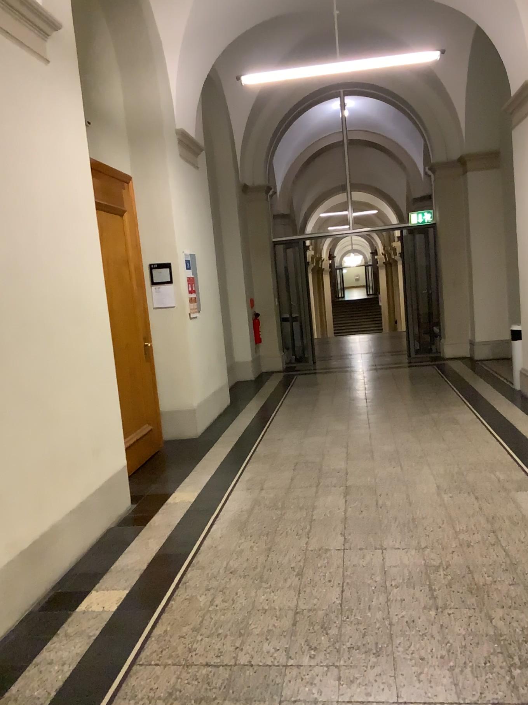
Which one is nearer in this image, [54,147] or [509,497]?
[54,147]

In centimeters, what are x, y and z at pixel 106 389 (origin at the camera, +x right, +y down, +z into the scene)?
(-102, 24, 402)

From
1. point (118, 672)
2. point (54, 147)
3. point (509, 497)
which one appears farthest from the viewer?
point (509, 497)

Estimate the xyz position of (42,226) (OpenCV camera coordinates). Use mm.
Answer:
(-1179, -672, 3297)

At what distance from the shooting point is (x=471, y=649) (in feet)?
7.68

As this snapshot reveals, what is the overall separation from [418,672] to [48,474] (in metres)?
2.01

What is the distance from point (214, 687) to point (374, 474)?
2.42 meters

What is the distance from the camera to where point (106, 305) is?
466 centimetres

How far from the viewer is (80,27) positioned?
13.1 feet

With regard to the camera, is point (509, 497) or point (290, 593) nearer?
point (290, 593)

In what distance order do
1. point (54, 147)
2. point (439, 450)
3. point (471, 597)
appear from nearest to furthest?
point (471, 597), point (54, 147), point (439, 450)

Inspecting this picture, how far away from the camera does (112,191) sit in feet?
14.0

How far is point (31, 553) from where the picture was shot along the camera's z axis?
298cm

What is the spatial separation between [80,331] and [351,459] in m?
2.32

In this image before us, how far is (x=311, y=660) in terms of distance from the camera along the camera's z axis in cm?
236

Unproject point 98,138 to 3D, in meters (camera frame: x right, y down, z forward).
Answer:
(-1.12, -1.44, 4.18)

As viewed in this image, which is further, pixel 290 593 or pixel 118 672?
pixel 290 593

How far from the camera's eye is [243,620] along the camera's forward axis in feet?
8.79

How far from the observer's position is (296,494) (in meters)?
4.18

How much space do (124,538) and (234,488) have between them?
970mm

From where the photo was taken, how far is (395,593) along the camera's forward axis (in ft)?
9.11

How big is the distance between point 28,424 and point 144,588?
0.98 meters

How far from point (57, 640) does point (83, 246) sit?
2202 millimetres
